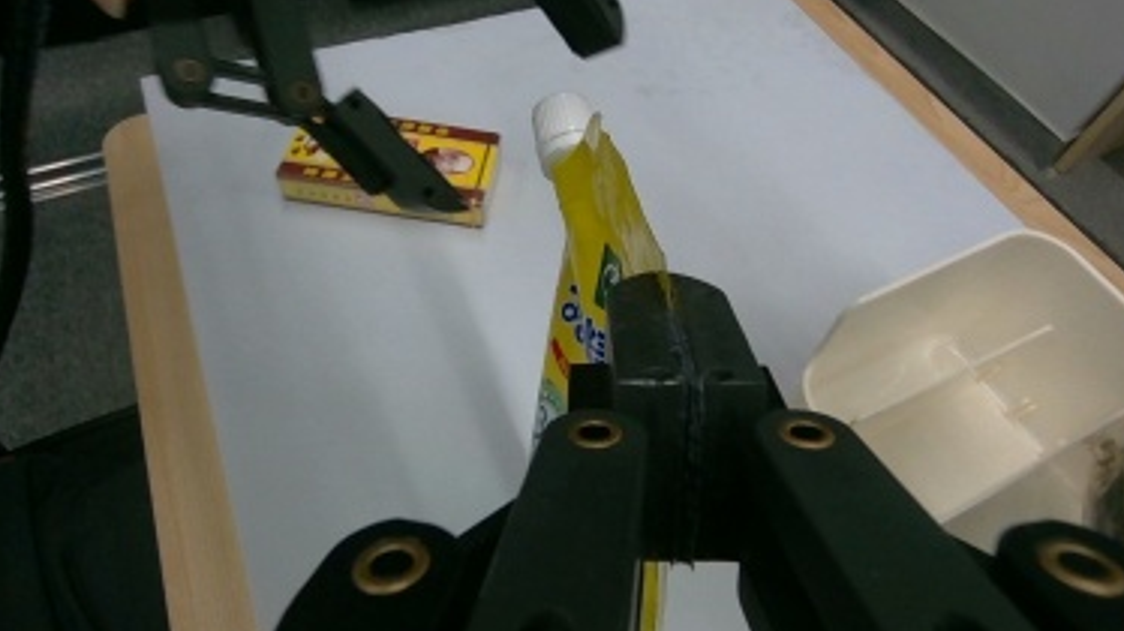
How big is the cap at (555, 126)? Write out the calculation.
Actual size ≈ 2.0 cm
Opposite edges: (537, 150), (577, 98)
Apparent size = √((577 - 537)² + (150 - 98)²) = 66 px
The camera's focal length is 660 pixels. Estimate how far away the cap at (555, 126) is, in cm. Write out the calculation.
Depth = focal length · actual size / apparent size = 660 · 2.0 / 66 = 20.0 cm
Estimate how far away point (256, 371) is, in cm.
32.8
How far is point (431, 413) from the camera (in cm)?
32.5
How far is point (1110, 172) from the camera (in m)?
1.427
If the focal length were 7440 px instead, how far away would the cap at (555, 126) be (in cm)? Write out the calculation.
Depth = focal length · actual size / apparent size = 7440 · 2.0 / 66 = 225.5 cm
